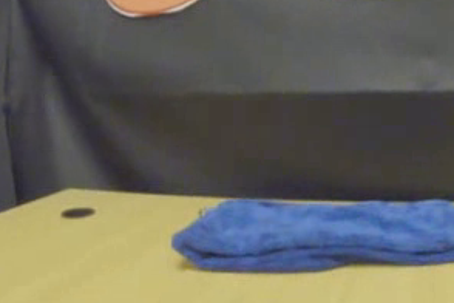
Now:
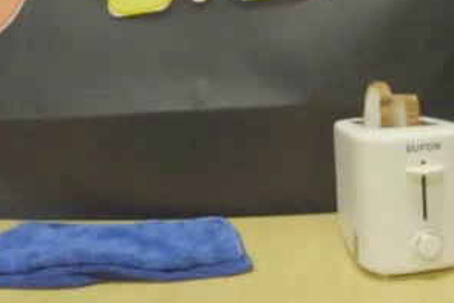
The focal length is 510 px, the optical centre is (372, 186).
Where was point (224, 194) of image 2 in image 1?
[439, 177]
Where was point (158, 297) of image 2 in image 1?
[420, 279]
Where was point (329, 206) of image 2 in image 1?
out of view
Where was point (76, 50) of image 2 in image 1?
[283, 25]
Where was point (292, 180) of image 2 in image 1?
out of view
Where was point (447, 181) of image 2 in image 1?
out of view
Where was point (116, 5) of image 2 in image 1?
out of view
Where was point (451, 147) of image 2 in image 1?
out of view
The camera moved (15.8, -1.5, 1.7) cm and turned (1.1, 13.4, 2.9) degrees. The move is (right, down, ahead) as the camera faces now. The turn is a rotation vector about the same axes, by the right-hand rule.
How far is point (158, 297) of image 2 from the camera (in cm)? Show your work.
Same point in image 1: (420, 279)
Lens distortion: too large to triangulate
Estimated depth: about 48.5 cm
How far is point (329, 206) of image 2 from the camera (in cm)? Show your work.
Same point in image 1: out of view, so can't triangulate
Estimated depth: about 79.3 cm
